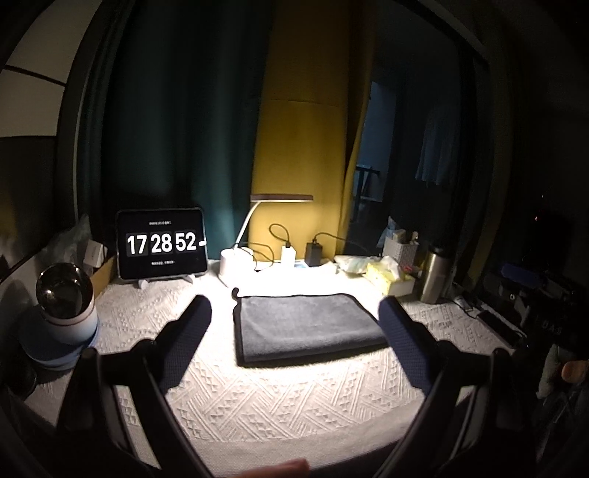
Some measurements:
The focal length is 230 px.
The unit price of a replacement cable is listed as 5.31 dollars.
Q: Am I right that the white patterned cloth @ (257, 397) is closer to the camera than the steel bottle @ (436, 274), or not? Yes or no?
A: yes
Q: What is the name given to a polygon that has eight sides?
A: A polygon with eight sides is called an octagon.
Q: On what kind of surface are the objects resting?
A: The objects rest on a table covered with a pale, textured cloth.
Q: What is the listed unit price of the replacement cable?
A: 5.31 dollars
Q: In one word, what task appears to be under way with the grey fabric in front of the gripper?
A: Folding
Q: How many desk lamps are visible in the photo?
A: One lamp
